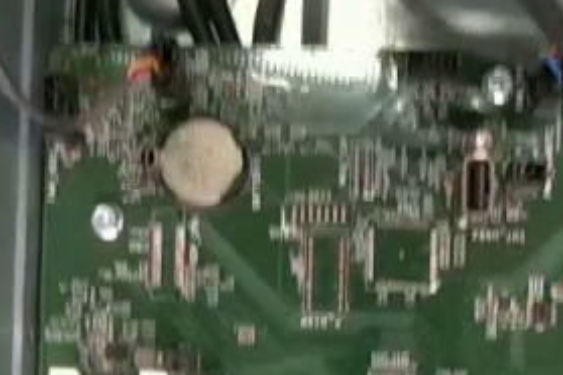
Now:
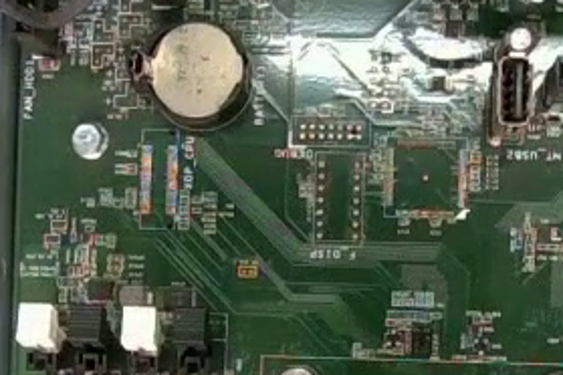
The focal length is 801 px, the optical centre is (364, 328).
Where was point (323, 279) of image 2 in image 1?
[313, 343]
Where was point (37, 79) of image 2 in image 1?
[59, 168]
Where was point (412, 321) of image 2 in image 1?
out of view
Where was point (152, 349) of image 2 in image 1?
out of view
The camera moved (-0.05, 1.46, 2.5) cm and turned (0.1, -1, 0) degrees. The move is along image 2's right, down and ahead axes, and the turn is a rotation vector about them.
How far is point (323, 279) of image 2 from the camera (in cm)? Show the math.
In image 1: (313, 343)
Lens distortion: small
Without the rotation = (313, 343) rotated by (-0.1, 1, 0) degrees = (327, 344)
Parallax in y = 344 - 279 = 65 px
Pixels from centre = 344 - 328 = 16 px
Depth = (focal length × move down - pixels from centre × move ahead) / parallax = (801 × 1.46 - 16 × 2.5) / 65 = (1169.46 - 40) / 65 = 1129.46 / 65 = 17.4 cm
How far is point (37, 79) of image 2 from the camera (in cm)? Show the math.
In image 1: (59, 168)
Lens distortion: small
Without the rotation = (59, 168) rotated by (-0.1, 1, 0) degrees = (75, 170)
Parallax in y = 170 - 79 = 91 px
Pixels from centre = 170 - 328 = -158 px
Depth = (focal length × move down - pixels from centre × move ahead) / parallax = (801 × 1.46 - (-158) × 2.5) / 91 = (1169.46 - (-395)) / 91 = 1564.46 / 91 = 17.2 cm
